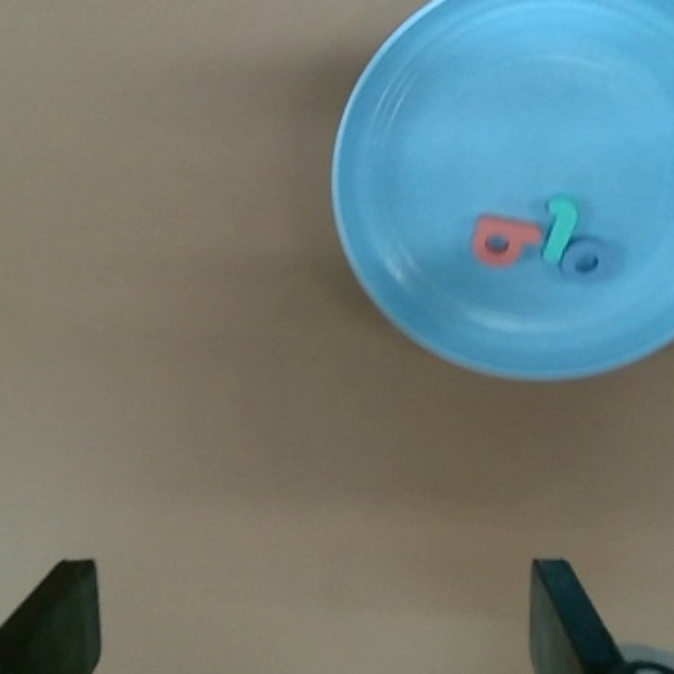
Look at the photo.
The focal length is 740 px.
Q: Ignoring left-right and up-down, how far ahead of the fingers along the approach axis is the blue plate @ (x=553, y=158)? I need it in centimeters.
A: 19.6 cm along the approach axis.
Q: To point the jaws dead-on at the blue plate, how much should they move horizontally and vertically in the tool frame? I need it in centimeters.
A: Correction is 10.0 cm to the right and 11.2 cm up.
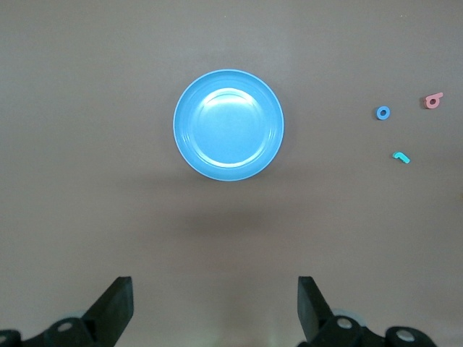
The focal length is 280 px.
Q: Ignoring left-right and up-down, how far ahead of the fingers along the approach axis is the blue plate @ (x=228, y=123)? I need it in centimeters.
A: 36.5 cm along the approach axis.
Q: To point the jaws dead-on at the blue plate, how much should they move horizontally and vertically in the tool frame? I need it in centimeters.
A: Correction is 0.1 cm to the right and 12.9 cm up.
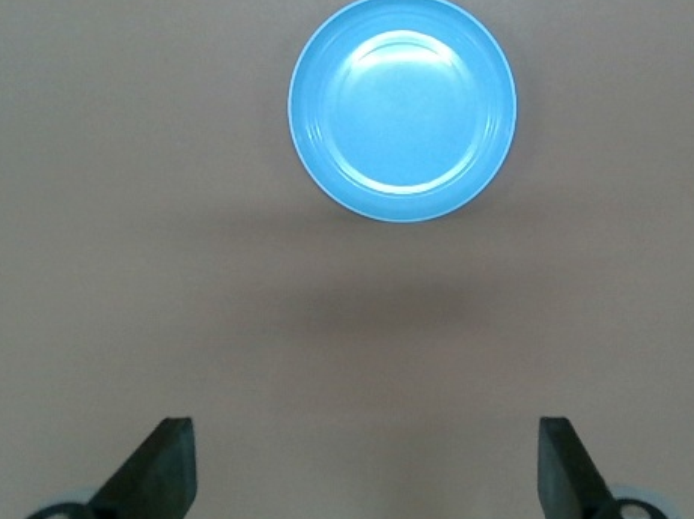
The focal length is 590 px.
Q: Ignoring left-right and up-down, how far ahead of the fingers along the approach axis is the blue plate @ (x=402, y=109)? I need it in centimeters.
A: 37.1 cm along the approach axis.
Q: To point the jaws dead-on at the blue plate, how much should they move horizontally and vertically in the tool frame? I need it in centimeters.
A: Correction is 0.7 cm to the right and 12.0 cm up.
